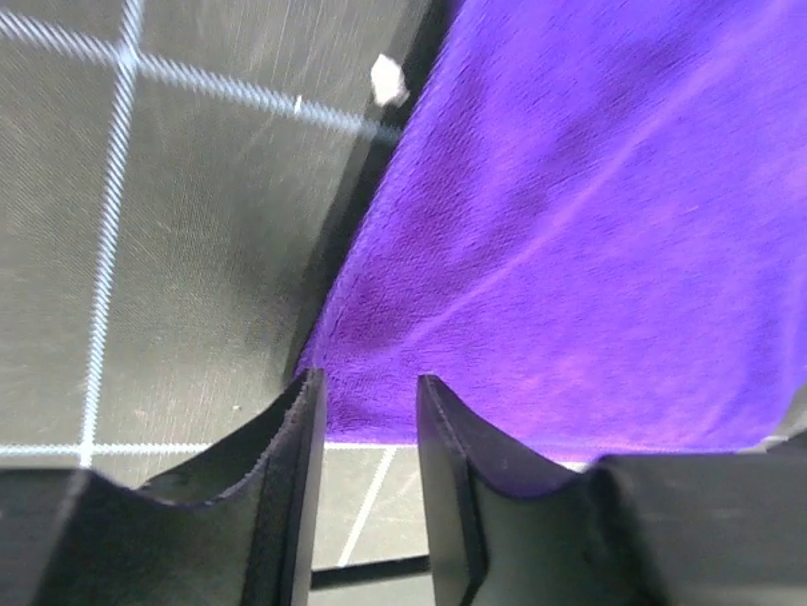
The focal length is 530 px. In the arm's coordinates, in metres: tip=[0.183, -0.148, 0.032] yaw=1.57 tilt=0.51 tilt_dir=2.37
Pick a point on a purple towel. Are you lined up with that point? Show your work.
Purple towel: at (580, 247)
Where the gripper would land: (348, 353)
Offset right in the image ~ 0.084 m
Offset up in the image ~ 0.025 m
Image right, in the arm's axes = (cos(yaw), sin(yaw)) = (cos(1.57), sin(1.57)) = (0.001, 1.000)
Image up, in the arm's axes = (-sin(yaw), cos(yaw)) = (-1.000, 0.001)
Move = offset right * image right + offset up * image up = 0.084 * (0.001, 1.000) + 0.025 * (-1.000, 0.001) = (-0.025, 0.084) m
Goal = tip + move = (0.183, -0.148) + (-0.025, 0.084) = (0.158, -0.064) m
Length of the move = sqrt((-0.025)**2 + 0.084**2) = 0.088 m
Lined up (within 0.02 m)? 0.088 >= 0.02, so no
